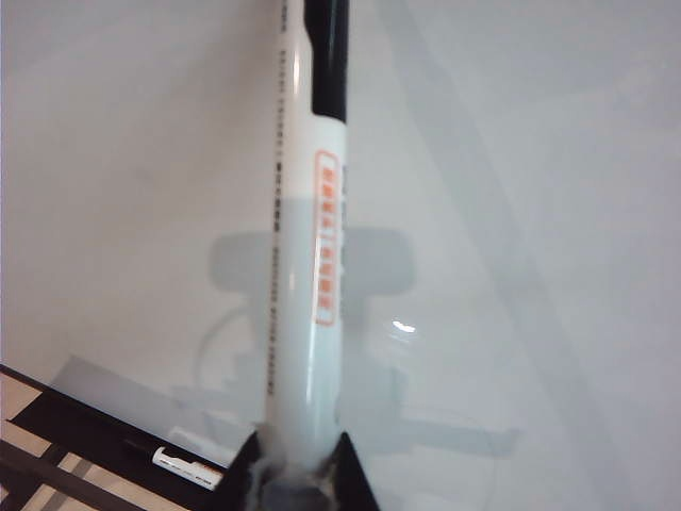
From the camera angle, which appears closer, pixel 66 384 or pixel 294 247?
pixel 294 247

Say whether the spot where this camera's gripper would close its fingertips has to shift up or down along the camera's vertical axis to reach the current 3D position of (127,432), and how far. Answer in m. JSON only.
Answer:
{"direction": "down", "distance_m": 0.118}

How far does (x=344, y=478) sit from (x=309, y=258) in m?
0.038

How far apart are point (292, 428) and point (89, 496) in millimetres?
389

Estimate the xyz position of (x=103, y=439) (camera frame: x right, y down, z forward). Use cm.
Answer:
(-21.1, 16.1, 42.2)

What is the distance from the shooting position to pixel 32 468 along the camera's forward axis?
397 mm

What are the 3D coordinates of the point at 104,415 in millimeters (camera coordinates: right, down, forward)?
(-212, 142, 427)

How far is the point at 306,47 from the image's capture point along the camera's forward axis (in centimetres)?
9.1

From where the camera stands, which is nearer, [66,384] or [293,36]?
[293,36]

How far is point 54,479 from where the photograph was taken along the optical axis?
0.392 metres

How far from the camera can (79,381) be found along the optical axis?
414 mm

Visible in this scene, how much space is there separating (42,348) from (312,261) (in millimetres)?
410

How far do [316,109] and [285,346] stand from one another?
0.045 m

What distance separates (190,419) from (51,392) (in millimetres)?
164

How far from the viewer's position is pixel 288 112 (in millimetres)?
90

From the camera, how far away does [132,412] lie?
40.6cm

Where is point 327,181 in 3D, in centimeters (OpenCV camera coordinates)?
(-0.4, -1.4, 9.1)

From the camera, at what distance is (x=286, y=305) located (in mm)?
89

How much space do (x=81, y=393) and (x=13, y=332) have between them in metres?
0.076

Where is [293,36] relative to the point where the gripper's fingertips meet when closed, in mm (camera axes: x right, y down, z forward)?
(-1, -78, -5)

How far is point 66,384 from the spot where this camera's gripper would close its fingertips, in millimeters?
416

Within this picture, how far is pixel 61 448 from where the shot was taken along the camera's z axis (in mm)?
414

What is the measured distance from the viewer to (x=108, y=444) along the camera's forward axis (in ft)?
1.378
